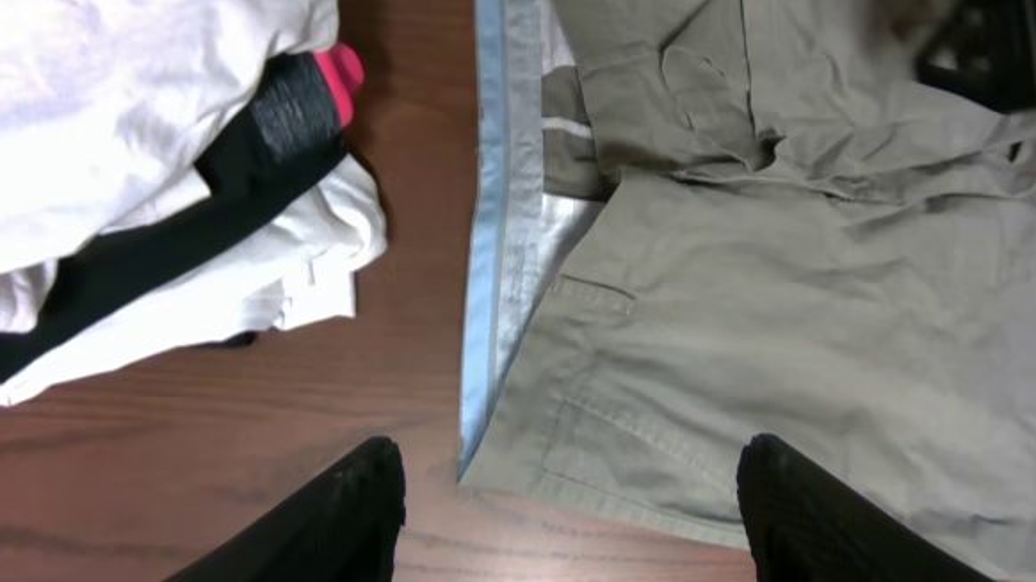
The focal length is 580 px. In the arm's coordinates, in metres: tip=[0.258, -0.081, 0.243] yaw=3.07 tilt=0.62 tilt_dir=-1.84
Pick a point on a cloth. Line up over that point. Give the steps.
Cloth: pixel (837, 289)
Spot straight below the gripper: (514, 381)
Offset right in the image ≈ 0.210 m
Offset up in the image ≈ 0.060 m
Image right, in the arm's axes = (cos(yaw), sin(yaw)) = (cos(3.07), sin(3.07)) = (-0.997, 0.072)
Image up, in the arm's axes = (-sin(yaw), cos(yaw)) = (-0.072, -0.997)
Move = offset right × image right + offset up × image up = 0.210 × (-0.997, 0.072) + 0.060 × (-0.072, -0.997) = (-0.214, -0.045) m
Goal = tip + move = (0.258, -0.081) + (-0.214, -0.045) = (0.044, -0.126) m
Length of the move = √((-0.214)² + (-0.045)²) = 0.219 m
Already lined up (within 0.02 m)? 0.219 ≥ 0.02, so no
